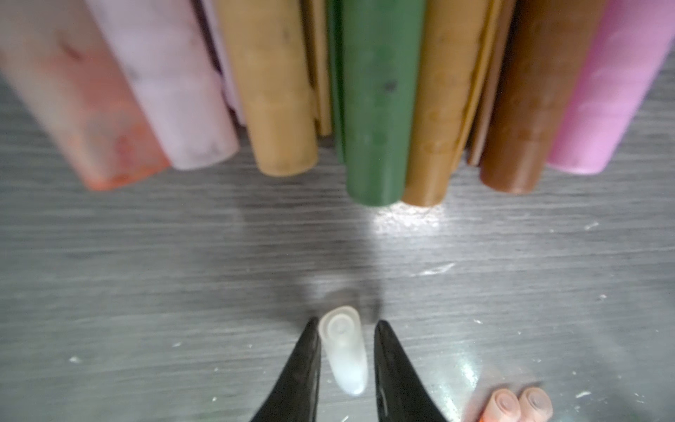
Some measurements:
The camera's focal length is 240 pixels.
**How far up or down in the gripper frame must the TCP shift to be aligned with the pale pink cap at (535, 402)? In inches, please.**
down 3.5

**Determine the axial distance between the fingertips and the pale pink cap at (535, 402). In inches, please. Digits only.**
0.7

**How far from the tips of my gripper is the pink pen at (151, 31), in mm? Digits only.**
99

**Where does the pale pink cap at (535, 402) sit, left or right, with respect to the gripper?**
right

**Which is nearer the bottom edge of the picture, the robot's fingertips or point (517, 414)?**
point (517, 414)

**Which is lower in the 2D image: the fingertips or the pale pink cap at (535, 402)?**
the pale pink cap at (535, 402)

